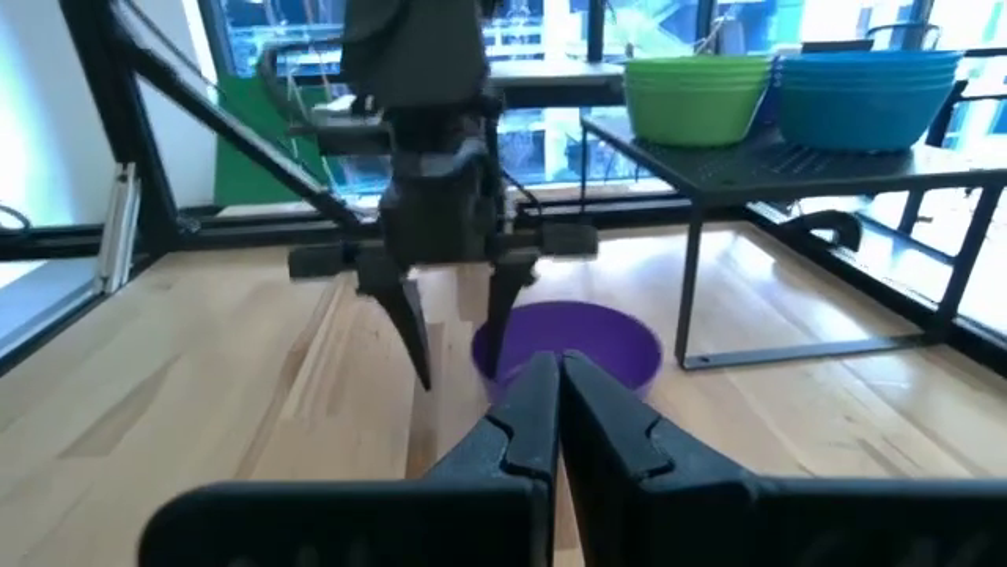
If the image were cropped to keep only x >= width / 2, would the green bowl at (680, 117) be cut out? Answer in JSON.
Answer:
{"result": "no"}
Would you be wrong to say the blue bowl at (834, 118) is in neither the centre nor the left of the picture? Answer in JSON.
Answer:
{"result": "no"}
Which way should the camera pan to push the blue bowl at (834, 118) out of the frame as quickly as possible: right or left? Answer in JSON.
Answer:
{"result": "left"}
